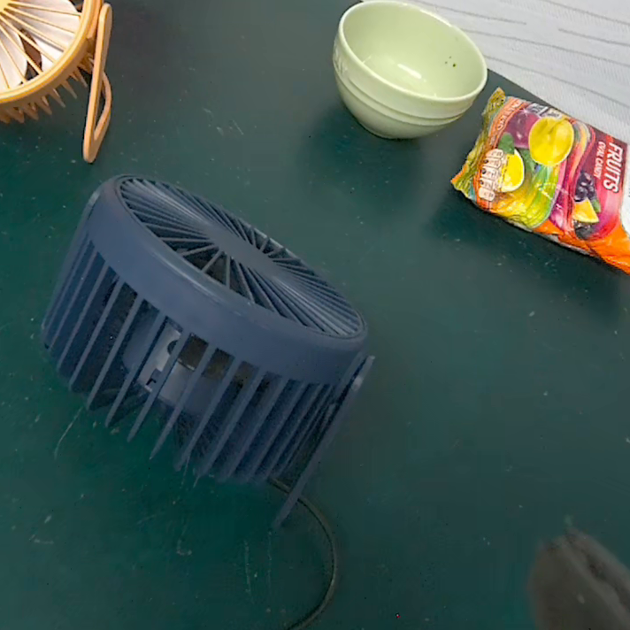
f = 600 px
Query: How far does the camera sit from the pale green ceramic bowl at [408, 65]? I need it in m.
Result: about 0.497 m
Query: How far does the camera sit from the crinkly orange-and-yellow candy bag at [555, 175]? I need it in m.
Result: about 0.432 m
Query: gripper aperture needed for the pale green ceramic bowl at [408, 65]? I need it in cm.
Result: about 12.0 cm
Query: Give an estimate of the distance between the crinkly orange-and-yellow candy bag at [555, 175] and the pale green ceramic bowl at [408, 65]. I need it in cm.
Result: about 14.2 cm
